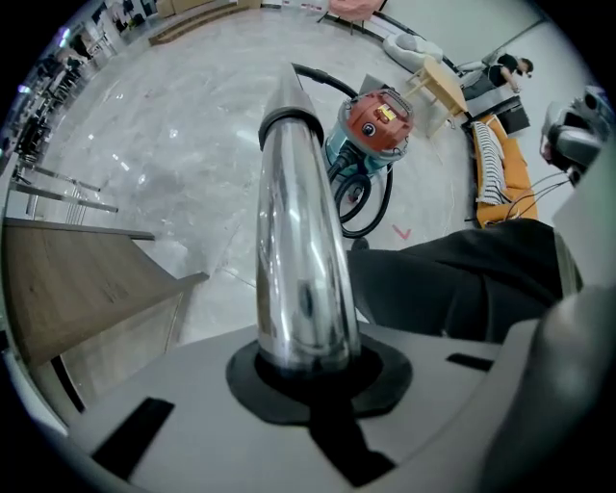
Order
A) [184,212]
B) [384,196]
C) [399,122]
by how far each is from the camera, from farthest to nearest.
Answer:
1. [384,196]
2. [184,212]
3. [399,122]

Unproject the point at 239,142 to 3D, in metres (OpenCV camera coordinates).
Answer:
(-0.395, -0.572, 0.657)

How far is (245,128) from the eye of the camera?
2.168ft

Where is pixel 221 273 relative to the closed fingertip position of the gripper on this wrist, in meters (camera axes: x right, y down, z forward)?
(-0.445, 0.085, 0.536)

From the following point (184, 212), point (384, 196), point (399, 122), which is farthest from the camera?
point (384, 196)

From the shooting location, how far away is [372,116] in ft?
1.169

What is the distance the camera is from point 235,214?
2.169ft

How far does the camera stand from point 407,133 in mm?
405

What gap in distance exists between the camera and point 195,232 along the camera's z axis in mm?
623

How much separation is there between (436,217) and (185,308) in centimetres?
178.6

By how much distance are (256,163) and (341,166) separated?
0.465 metres

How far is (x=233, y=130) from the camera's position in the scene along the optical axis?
25.48 inches

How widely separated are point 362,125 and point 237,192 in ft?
2.039

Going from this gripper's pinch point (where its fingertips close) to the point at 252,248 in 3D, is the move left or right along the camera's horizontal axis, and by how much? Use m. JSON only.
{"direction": "left", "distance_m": 0.289}

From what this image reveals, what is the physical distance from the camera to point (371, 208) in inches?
31.65

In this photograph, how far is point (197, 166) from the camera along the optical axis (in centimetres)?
61.5

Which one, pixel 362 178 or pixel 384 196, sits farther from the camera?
pixel 384 196

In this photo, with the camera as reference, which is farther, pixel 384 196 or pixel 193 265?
pixel 384 196

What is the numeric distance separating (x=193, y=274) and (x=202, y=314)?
22.8cm

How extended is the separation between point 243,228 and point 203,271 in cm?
29.9

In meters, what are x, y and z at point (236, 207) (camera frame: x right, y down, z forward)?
(-0.368, -0.192, 0.662)

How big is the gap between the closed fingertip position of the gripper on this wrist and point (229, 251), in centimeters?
67.9

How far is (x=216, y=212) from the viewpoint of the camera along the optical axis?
643mm

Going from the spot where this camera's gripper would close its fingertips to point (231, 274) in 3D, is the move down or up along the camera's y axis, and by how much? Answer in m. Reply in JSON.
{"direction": "down", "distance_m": 0.089}

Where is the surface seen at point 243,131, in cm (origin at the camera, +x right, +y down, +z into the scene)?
(-38.0, -65.7, 66.0)

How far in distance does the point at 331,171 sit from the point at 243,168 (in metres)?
0.482
